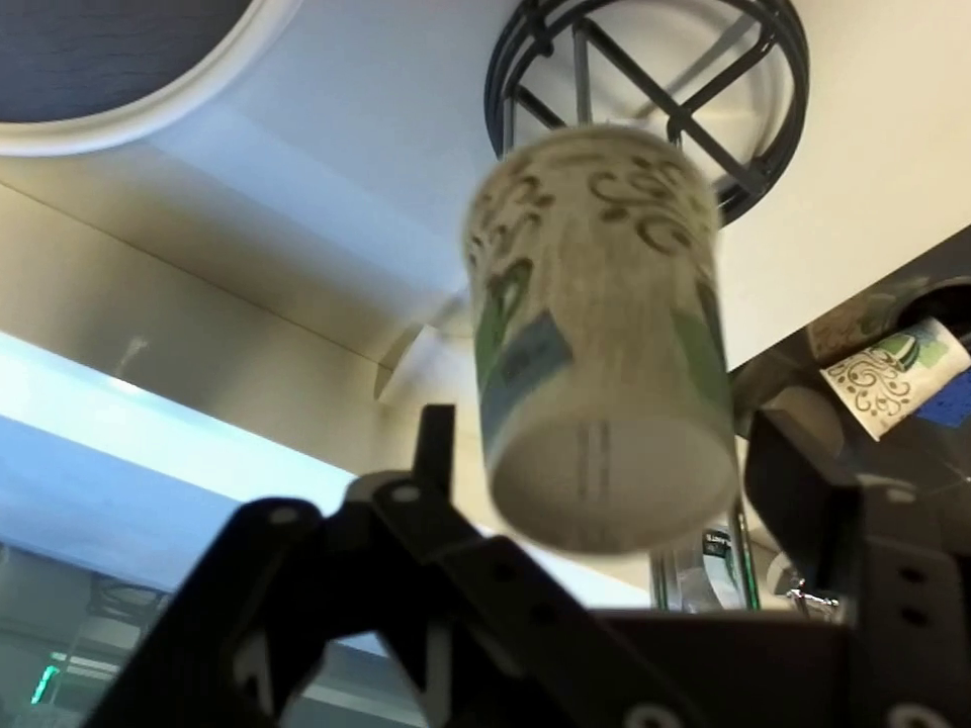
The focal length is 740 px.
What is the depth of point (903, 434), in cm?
87.1
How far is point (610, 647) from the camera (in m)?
0.078
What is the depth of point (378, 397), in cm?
55.5
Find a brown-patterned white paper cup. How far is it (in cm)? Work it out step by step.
Pixel: (592, 229)
Endpoints: (475, 349), (720, 331)
Size in the image = √((720 − 475)² + (349 − 331)²) = 246 px
Physical size ≈ 6.3 cm
Depth = focal length × physical size / size in the image = 740 × 6.3 / 246 = 19.0 cm
